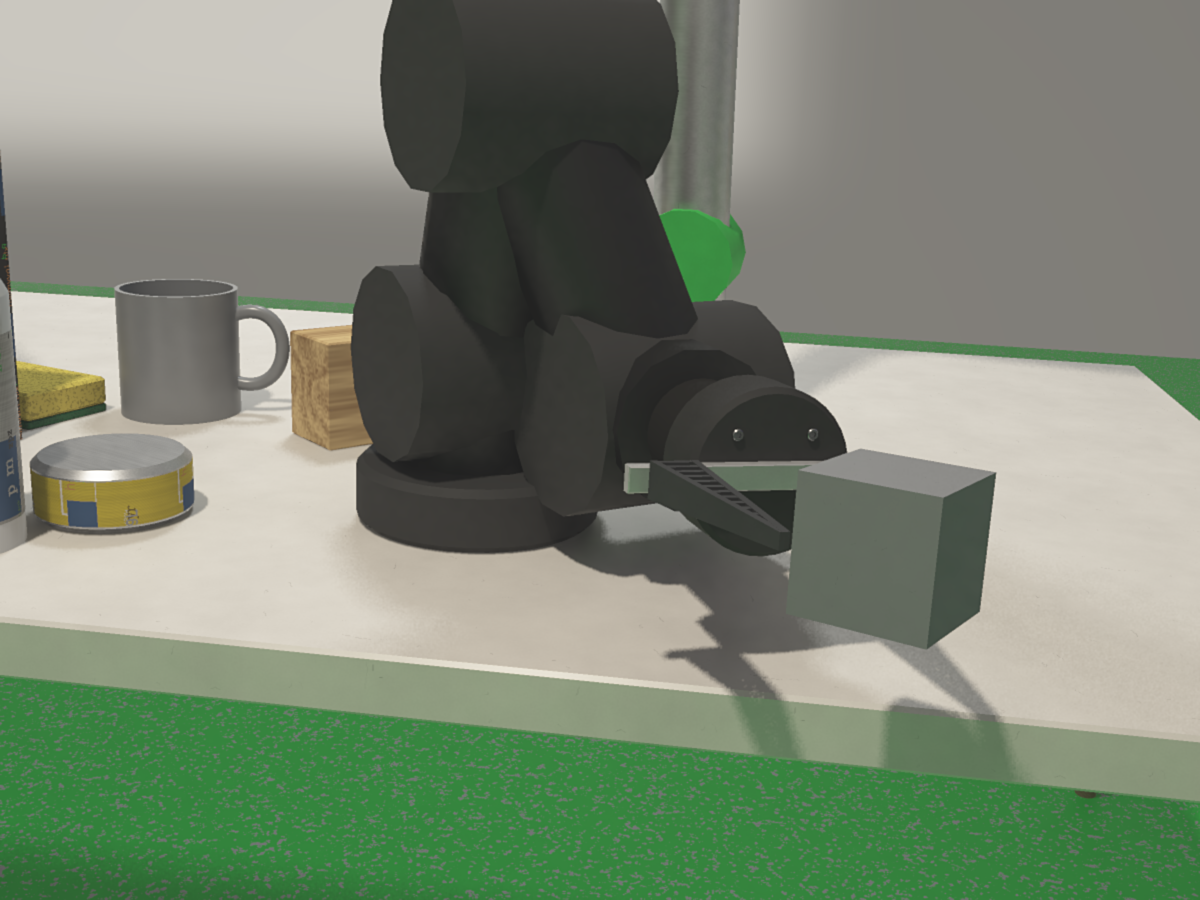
<question>how far away is the sponge at (57, 395) from the camera in this shot
A rough figure will do.</question>
<answer>The depth is 924 mm.</answer>
<question>Of point (286, 687) and the mug at (187, 350), which sits deeper in the scene?</question>
<answer>The mug at (187, 350), by depth.</answer>
<question>What's the z-distance of the block at (890, 545) from the camera? A rough figure will do.</question>
<answer>Roughly 442 mm from the viewpoint.</answer>
<question>Let me check the distance from the can at (112, 483) to the mug at (187, 350). A rough figure will do.</question>
<answer>Roughly 237 mm in a straight line.</answer>
<question>quick check: point (252, 369) or the can at (112, 483) closer to cam?</question>
<answer>the can at (112, 483)</answer>
<question>which is nearer, point (1148, 778) or point (163, 285)</question>
<answer>Looks like point (1148, 778).</answer>
<question>Is point (695, 271) out past 400 mm from the camera?</question>
<answer>Yep</answer>
<question>Range to point (190, 410)? A rough figure will do.</question>
<answer>937 mm from the camera.</answer>
